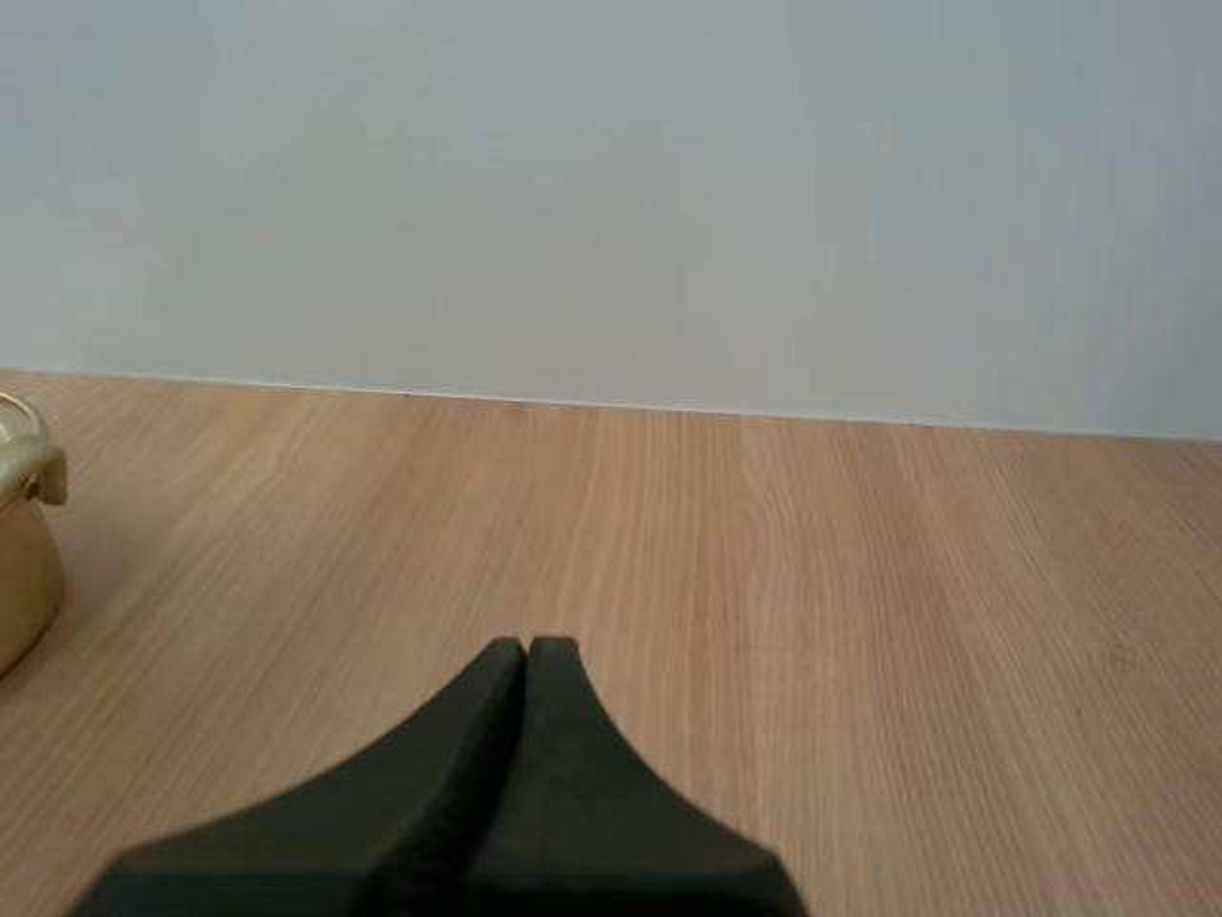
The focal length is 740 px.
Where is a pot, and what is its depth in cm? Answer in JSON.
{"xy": [31, 459], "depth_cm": 23.1}
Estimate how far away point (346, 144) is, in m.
0.371
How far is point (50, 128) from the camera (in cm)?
38.4
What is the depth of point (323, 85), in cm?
35.6
